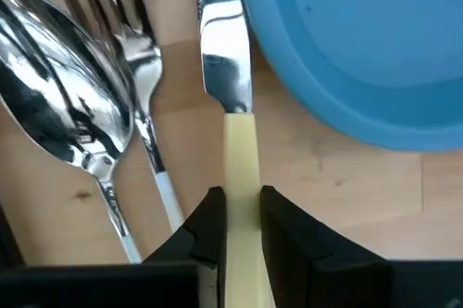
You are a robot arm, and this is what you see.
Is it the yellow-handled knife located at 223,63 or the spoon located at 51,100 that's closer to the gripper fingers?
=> the yellow-handled knife
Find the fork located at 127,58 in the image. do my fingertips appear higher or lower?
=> lower
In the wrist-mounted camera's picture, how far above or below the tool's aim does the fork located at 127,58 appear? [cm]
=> up by 4.7 cm
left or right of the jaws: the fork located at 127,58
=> left
